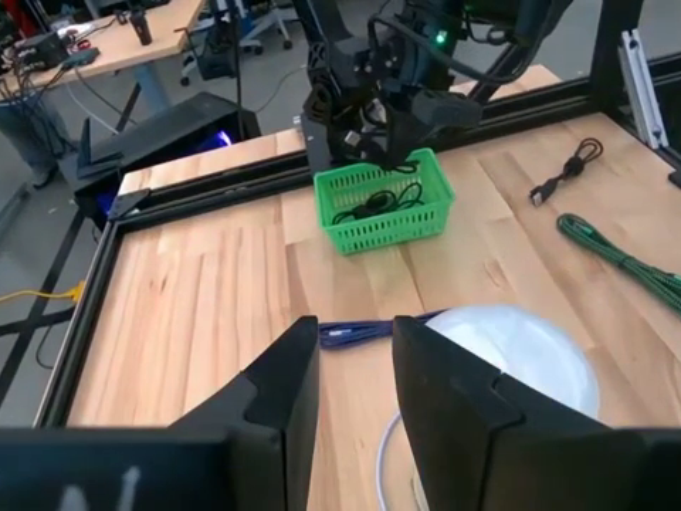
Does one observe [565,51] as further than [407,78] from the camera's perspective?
Yes

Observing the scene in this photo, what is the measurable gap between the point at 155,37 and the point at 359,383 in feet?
5.594

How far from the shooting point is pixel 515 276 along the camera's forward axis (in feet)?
1.595

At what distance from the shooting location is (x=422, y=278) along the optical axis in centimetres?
50.8

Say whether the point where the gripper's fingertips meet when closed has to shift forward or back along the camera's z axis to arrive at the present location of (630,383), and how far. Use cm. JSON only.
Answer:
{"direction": "forward", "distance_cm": 27.5}

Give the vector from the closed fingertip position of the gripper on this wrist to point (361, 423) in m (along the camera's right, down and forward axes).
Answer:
(0.013, 0.127, 0.292)

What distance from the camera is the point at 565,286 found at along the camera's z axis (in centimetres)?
46.6

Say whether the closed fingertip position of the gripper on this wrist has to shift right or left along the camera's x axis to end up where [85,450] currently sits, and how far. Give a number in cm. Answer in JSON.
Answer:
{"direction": "left", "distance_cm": 2.4}

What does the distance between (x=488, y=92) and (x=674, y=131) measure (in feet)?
0.976

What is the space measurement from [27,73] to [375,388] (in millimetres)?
1860

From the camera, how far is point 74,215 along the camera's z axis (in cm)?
242.3

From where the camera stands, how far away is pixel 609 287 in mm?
455

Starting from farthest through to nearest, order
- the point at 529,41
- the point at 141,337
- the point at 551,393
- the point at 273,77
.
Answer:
the point at 273,77 → the point at 141,337 → the point at 529,41 → the point at 551,393

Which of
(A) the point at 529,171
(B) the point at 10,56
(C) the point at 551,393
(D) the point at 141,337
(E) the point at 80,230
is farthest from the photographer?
(E) the point at 80,230

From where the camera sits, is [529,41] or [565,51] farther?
[565,51]

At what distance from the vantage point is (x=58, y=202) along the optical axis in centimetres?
254.4

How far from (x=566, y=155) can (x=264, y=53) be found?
3295 mm

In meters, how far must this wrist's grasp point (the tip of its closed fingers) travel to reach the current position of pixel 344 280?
0.419

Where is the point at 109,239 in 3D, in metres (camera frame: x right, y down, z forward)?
(-0.338, -0.024, 0.655)

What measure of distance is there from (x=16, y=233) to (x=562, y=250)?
276.1 cm

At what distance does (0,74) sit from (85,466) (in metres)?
2.197

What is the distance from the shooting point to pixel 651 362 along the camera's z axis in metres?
0.394

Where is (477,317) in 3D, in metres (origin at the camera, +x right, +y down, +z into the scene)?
(0.073, 0.033, 0.252)

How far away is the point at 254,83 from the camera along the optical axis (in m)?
3.093

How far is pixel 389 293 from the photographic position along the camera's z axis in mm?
502

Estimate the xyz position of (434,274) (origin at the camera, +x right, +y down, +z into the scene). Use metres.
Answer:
(0.102, 0.021, 0.508)

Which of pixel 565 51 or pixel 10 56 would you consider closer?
pixel 10 56
